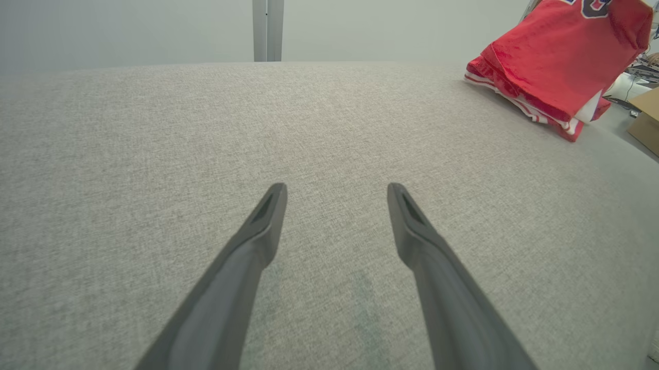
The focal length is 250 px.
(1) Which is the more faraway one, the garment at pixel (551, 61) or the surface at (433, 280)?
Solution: the garment at pixel (551, 61)
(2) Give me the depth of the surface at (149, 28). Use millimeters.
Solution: 479 mm
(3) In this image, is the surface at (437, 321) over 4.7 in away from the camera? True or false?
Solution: false
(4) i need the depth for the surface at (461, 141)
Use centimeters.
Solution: 25.3 cm
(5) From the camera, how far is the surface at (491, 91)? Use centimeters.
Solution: 41.5 cm
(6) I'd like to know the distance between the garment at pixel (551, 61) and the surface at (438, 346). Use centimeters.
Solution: 42.9 cm
